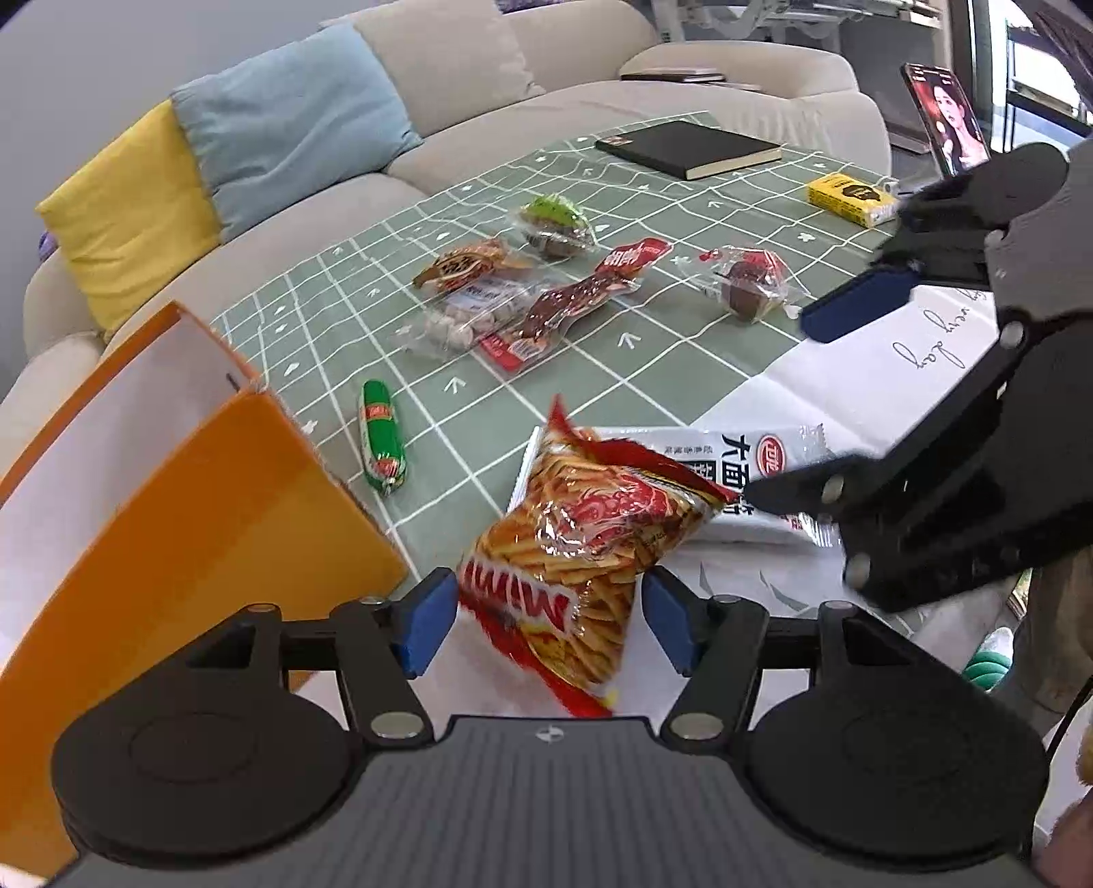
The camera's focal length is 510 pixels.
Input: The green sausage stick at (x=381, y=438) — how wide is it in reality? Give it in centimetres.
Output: Around 2.2 centimetres across.
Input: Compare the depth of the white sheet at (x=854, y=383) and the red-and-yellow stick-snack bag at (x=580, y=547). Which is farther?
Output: It would be the white sheet.
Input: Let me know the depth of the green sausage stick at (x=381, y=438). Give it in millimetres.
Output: Maybe 254 millimetres.
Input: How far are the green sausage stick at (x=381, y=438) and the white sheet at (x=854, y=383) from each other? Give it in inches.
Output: Just about 9.8 inches.
